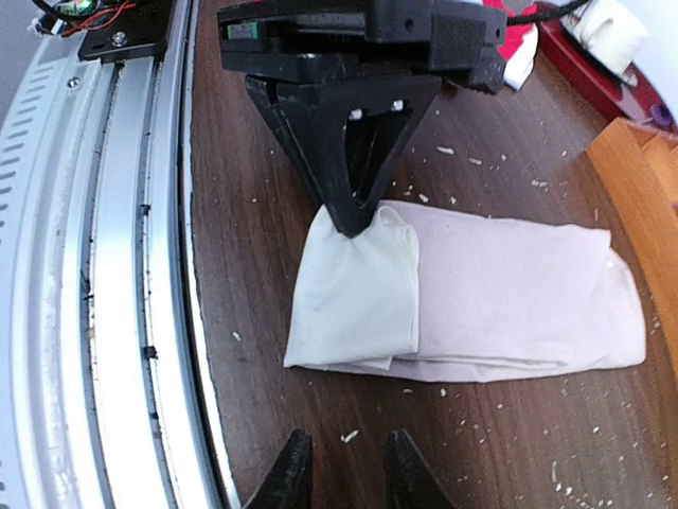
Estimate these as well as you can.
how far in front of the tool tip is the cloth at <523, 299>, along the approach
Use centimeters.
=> ~10.0cm
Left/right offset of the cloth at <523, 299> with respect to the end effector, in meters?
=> 0.102m right
